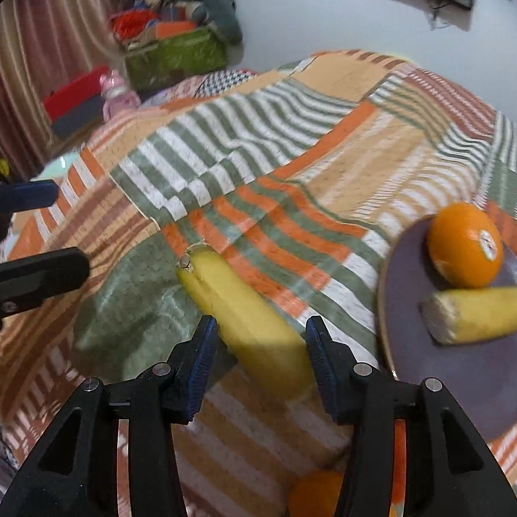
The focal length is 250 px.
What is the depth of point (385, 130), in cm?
23.3
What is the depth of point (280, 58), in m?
0.991
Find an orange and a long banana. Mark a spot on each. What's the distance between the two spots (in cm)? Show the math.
Orange: pixel (464, 239), depth: about 12.2 cm
Long banana: pixel (270, 350), depth: about 11.6 cm
Offset across the image: about 14.5 cm
Depth offset = 12.2 - 11.6 = 0.6 cm
Total distance = sqrt(offset across the image^2 + depth offset^2) = sqrt(14.5^2 + 0.6^2) = 14.5 cm
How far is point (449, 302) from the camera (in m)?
0.120
